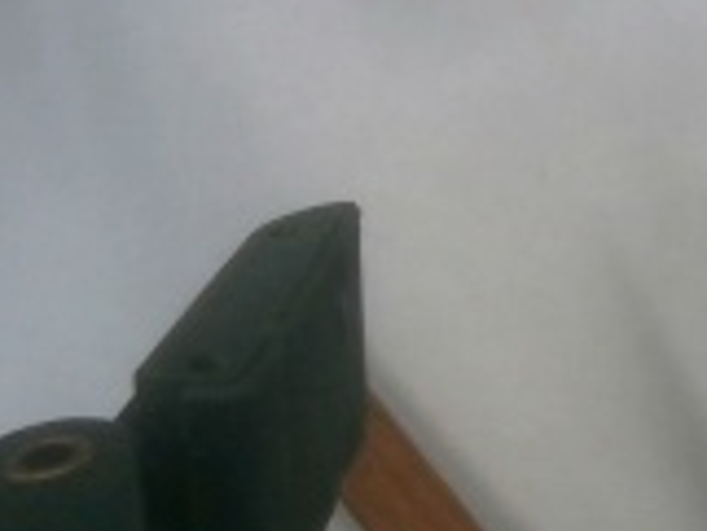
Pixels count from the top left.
<question>Is the surface at <485, 138> nearer the camera than the surface at <357, 511>, or is it the reverse? Reply in plain English.</question>
<answer>The nearer to the camera, of the surface at <485, 138> and the surface at <357, 511>, is the surface at <357, 511>.</answer>
<question>Is the surface at <177, 256> nearer the camera than the surface at <625, 515>, or is it the reverse? Reply in plain English.</question>
<answer>The nearer to the camera, of the surface at <177, 256> and the surface at <625, 515>, is the surface at <625, 515>.</answer>
<question>Distance, the surface at <529, 15> to the surface at <660, 107>? Use inches. Reply in plain English.</question>
<answer>The real-world distance between the surface at <529, 15> and the surface at <660, 107> is approximately 1.4 inches.</answer>
